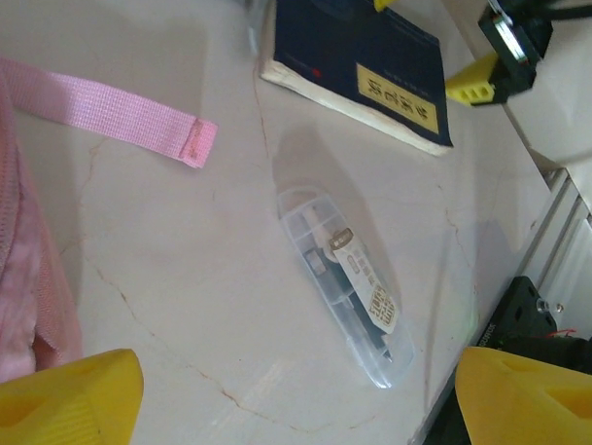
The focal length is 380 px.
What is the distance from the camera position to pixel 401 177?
12.48 inches

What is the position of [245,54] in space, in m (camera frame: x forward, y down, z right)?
(0.260, -0.115, -0.034)

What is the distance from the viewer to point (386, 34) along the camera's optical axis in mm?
336

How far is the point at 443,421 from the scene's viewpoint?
274mm

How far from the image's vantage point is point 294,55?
0.266m

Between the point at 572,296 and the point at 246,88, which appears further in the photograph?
the point at 572,296

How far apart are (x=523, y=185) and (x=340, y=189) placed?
0.266 m

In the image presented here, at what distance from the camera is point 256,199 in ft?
0.782

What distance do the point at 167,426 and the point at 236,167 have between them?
0.145 meters

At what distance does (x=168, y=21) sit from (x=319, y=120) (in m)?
0.118

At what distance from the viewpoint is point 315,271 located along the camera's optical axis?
0.780 ft

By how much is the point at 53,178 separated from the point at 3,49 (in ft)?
0.222

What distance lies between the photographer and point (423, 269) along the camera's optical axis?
12.00 inches

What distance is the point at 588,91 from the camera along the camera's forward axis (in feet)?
1.441

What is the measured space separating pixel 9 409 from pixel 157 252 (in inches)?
5.17

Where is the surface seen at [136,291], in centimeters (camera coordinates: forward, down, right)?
(18.9, 3.4, -8.0)

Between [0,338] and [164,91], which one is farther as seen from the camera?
[164,91]

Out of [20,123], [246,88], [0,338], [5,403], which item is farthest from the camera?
[246,88]

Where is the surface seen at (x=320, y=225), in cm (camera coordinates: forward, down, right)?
(24.4, 0.2, 1.5)

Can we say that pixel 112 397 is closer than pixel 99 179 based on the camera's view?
Yes

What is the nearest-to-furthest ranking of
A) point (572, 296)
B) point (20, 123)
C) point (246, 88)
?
point (20, 123) < point (246, 88) < point (572, 296)

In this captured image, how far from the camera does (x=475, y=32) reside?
17.67 inches

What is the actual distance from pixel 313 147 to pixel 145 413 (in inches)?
7.53
